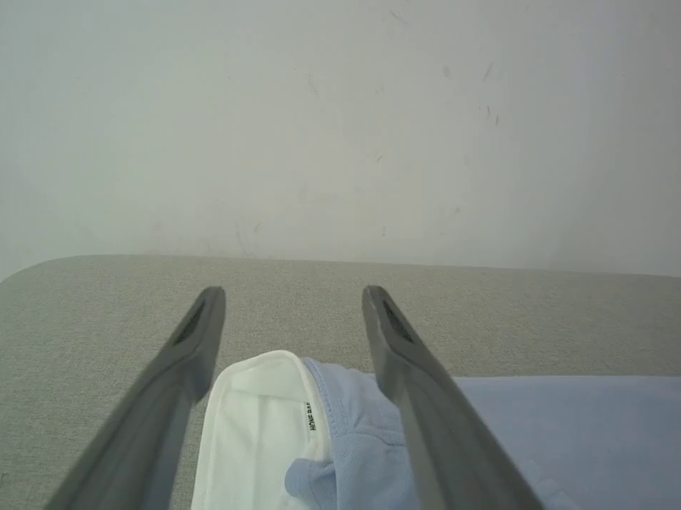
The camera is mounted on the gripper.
**Question:** What distance is there between the spot at pixel (525, 100) and the collar seen at (259, 426)?
(A) 58.9 centimeters
(B) 193.9 centimeters
(C) 32.5 centimeters
(D) 106.9 centimeters
**Answer:** A

**Question:** What distance is there between the spot at pixel (133, 32) and the blue cloth seen at (599, 439)?
(A) 122.5 centimeters
(B) 35.5 centimeters
(C) 227.6 centimeters
(D) 66.0 centimeters
**Answer:** D

**Question:** What distance is there between the spot at pixel (120, 134) and the spot at pixel (411, 379)?
(A) 28.1 centimeters
(B) 13.0 centimeters
(C) 61.1 centimeters
**Answer:** C

**Question:** What distance is there between the spot at pixel (453, 308) and the spot at pixel (4, 389)?
(A) 74.1 centimeters
(B) 40.3 centimeters
(C) 136.3 centimeters
**Answer:** B

**Question:** The blue cloth seen at (599, 439) closer than the spot at pixel (133, 32)?
(A) No
(B) Yes
**Answer:** B

**Question:** What is the distance between the camera and the spot at pixel (411, 379)?
(A) 7.2 centimeters
(B) 12.3 centimeters
(C) 21.2 centimeters
**Answer:** A

**Question:** Distance of the spot at pixel (453, 308) from the lens?
(A) 23.4 centimeters
(B) 37.5 centimeters
**Answer:** B

